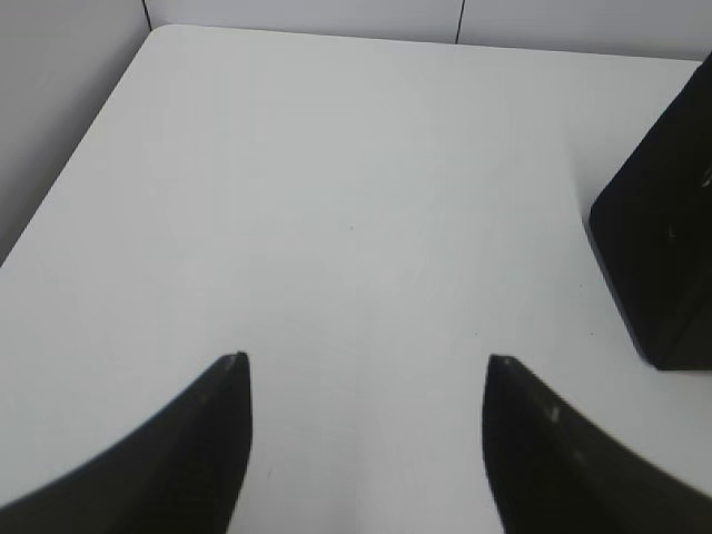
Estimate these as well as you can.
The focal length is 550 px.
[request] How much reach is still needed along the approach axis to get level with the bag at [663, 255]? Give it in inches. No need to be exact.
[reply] Something like 9 in.
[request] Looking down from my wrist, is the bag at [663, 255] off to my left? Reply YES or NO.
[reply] NO
